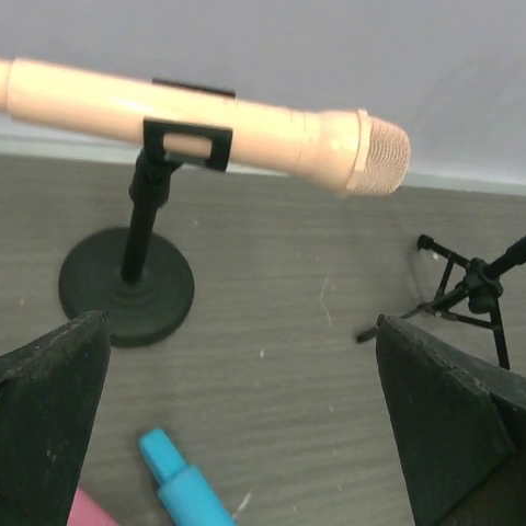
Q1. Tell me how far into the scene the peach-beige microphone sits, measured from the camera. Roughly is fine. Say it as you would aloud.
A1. Twenty-five centimetres.

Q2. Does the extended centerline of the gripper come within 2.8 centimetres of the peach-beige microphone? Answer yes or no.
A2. No.

